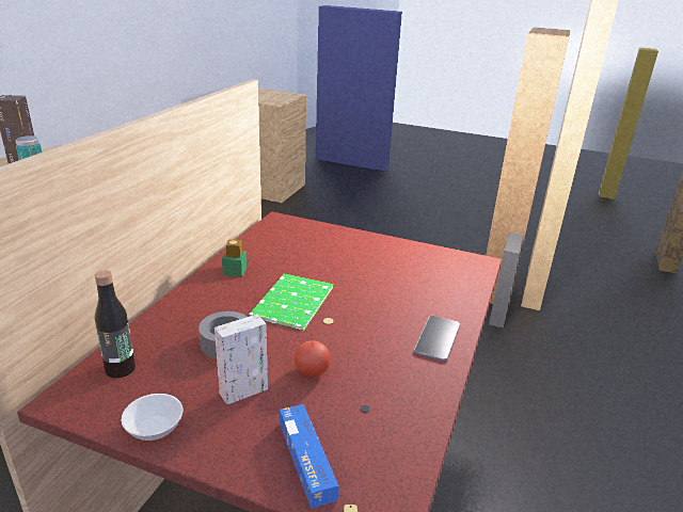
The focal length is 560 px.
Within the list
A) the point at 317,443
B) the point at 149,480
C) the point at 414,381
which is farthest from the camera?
the point at 149,480

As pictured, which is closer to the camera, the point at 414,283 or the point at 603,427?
the point at 414,283

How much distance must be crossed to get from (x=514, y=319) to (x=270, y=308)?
152.5 cm

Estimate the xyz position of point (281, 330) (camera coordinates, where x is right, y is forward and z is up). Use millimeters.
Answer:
(-142, 1331, -175)

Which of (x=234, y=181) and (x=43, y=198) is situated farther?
(x=234, y=181)

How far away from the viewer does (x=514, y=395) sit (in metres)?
2.118

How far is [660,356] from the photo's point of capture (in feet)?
7.758

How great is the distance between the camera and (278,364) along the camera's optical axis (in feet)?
4.008

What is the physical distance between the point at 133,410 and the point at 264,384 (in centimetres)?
24.8

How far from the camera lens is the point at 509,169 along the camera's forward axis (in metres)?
2.359

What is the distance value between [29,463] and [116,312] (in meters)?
0.402

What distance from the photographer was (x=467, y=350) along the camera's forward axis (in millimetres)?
1294

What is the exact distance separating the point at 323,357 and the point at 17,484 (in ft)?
2.283

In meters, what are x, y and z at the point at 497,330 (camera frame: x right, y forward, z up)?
(0.689, 2.483, -0.327)

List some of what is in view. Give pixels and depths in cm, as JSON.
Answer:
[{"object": "book", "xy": [292, 301], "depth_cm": 142.5}, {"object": "block", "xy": [234, 265], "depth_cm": 151.8}, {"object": "bowl", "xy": [152, 416], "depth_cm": 106.5}, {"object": "box", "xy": [241, 358], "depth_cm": 107.6}]

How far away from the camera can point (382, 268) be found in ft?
5.290

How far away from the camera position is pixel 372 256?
167.2 centimetres

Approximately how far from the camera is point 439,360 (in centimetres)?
125.3
